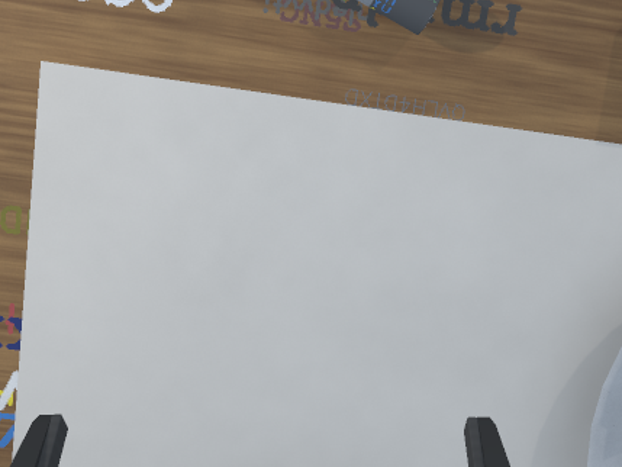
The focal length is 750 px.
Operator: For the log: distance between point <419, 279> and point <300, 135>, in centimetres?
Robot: They're about 8.5 cm apart.
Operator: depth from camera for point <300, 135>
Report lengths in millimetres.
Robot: Point <300, 135> sits about 328 mm away.
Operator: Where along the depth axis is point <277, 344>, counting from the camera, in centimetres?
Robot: Roughly 34.4 cm.
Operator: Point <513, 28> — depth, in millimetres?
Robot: Roughly 323 mm.
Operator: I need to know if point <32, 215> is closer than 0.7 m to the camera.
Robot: Yes.
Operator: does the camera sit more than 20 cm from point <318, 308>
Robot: Yes.
